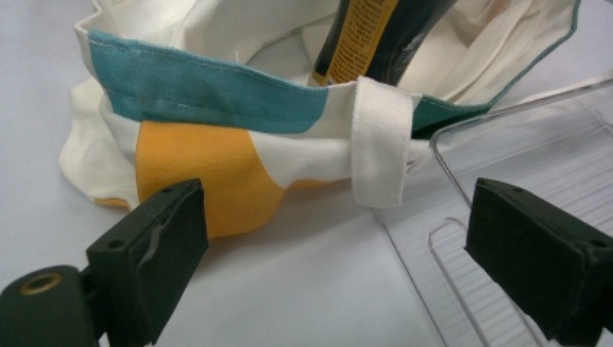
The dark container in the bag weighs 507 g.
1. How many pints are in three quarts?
There are six pints in three quarts.
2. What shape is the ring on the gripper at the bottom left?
The ring looks round, like a slightly flattened oval.
3. what depth is the point at (262, 166) at
Reply in plain English.
Roughly 124 mm from the viewpoint.
4. Does the camera see the point at (568, 31) at a greater distance than the point at (87, 93)? Answer yes or no.
No.
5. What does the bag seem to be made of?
Fabric, perhaps canvas
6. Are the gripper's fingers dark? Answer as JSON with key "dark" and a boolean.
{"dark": true}
7. How far away from the viewer does the bag near (219, 130) sit? Reply in plain English.
122 mm.
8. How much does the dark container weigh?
507 g
